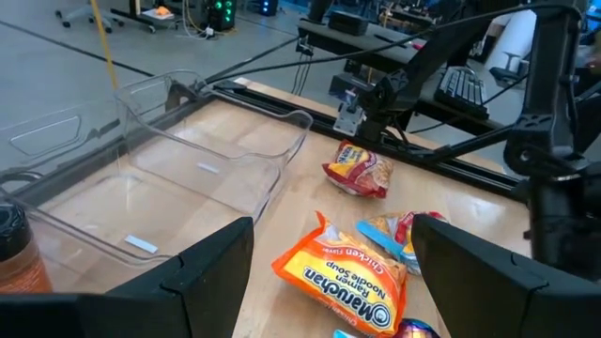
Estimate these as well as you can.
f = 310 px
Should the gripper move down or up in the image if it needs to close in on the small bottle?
down
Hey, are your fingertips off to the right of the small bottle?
Yes
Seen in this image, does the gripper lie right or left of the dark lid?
right
